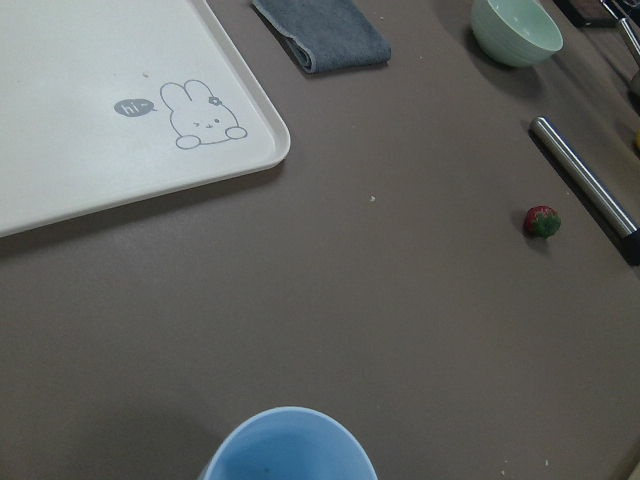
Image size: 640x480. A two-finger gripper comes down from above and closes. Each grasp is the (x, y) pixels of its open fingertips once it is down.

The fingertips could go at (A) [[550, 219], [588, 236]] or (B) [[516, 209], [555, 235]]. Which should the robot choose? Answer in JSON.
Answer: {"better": "B", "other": "misses"}

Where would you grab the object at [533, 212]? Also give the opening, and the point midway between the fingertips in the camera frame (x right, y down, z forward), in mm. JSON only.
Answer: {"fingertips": [[507, 203], [563, 251]], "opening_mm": 74, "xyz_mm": [215, -15, 466]}

